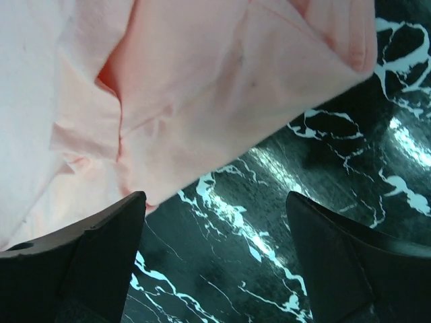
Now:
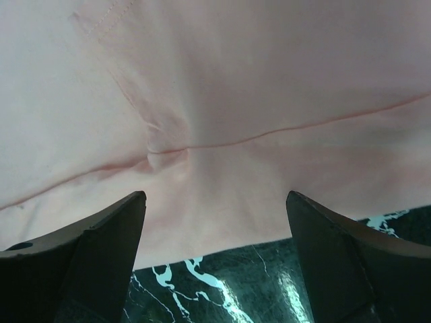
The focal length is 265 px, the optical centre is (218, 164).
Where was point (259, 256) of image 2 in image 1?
[168, 246]
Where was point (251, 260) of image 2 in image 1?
[166, 250]
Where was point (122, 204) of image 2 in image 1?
on the gripper
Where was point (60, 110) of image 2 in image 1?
[35, 185]
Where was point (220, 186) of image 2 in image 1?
hidden
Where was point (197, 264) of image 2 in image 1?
[143, 265]
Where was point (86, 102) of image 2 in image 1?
[42, 176]
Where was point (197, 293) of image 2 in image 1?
[156, 288]
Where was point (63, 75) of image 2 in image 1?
[27, 164]
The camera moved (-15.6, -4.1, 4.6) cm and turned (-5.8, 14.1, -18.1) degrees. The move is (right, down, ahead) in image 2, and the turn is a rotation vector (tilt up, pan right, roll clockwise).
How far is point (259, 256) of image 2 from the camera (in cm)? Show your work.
Match in image 1: (168, 246)
Lens distortion: small
Corrected for the turn = (168, 246) rotated by (5.8, -14.1, 18.1) degrees = (78, 192)
Parallax in x = 78 - 259 = -181 px
Pixels from centre = 78 - 218 = -140 px
Depth = (focal length · move right - pixels from centre · move ahead) / parallax = (265 · (-15.6) - (-140) · 4.6) / (-181) = (-4134 - (-644)) / (-181) = -3490 / (-181) = 19.3 cm
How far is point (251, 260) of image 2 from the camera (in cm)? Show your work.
Match in image 1: (166, 250)
Lens distortion: small
Corrected for the turn = (166, 250) rotated by (5.8, -14.1, 18.1) degrees = (74, 196)
Parallax in x = 74 - 251 = -177 px
Pixels from centre = 74 - 218 = -144 px
Depth = (focal length · move right - pixels from centre · move ahead) / parallax = (265 · (-15.6) - (-144) · 4.6) / (-177) = (-4134 - (-662.4)) / (-177) = -3471.6 / (-177) = 19.6 cm
